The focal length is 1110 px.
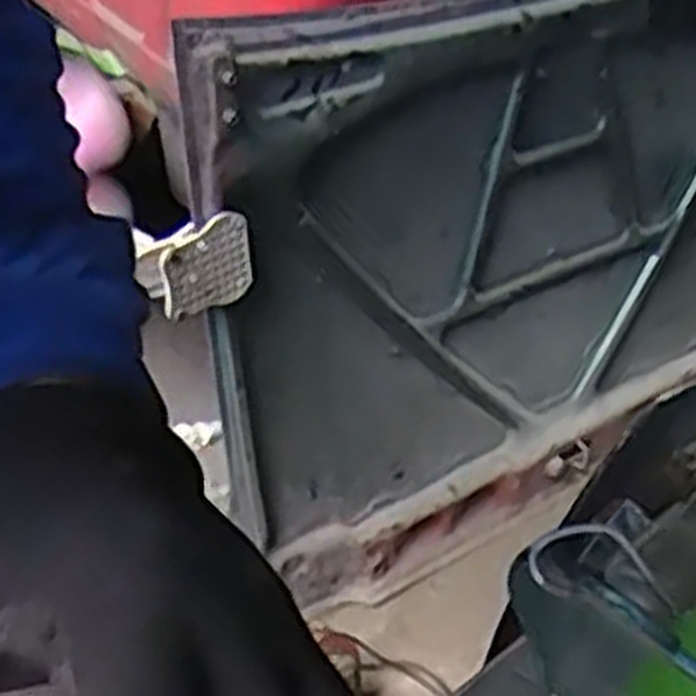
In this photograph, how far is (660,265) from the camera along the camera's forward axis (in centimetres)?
187.7

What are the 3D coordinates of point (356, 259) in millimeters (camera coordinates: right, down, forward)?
(11, -119, 1480)

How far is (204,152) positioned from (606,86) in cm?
63.6

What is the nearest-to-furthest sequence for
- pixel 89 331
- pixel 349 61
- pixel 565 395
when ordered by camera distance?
pixel 89 331 → pixel 349 61 → pixel 565 395

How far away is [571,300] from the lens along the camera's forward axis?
1.79m

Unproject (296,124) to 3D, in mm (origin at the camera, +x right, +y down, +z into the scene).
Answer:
(-59, -263, 1307)

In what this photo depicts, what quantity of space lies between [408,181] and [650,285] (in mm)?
626

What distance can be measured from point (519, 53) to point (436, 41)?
0.15 meters

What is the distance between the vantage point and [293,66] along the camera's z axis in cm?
126.3

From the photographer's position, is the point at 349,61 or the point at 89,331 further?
the point at 349,61

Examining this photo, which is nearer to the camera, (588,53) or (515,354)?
(588,53)

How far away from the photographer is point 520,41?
1463 millimetres

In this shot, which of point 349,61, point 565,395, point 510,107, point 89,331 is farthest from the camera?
point 565,395

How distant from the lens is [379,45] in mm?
1325

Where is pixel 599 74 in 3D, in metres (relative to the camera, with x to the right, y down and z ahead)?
(0.356, -0.387, 1.545)

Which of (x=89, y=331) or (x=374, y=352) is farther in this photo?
(x=374, y=352)

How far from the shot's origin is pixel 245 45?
3.981 ft

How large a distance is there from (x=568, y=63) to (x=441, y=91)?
0.721ft

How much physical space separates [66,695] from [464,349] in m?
1.47

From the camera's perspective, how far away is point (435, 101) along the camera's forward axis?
55.88 inches

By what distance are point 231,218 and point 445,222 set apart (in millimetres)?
366

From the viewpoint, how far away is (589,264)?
1766 millimetres

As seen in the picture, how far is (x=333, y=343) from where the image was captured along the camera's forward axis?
152.1 cm
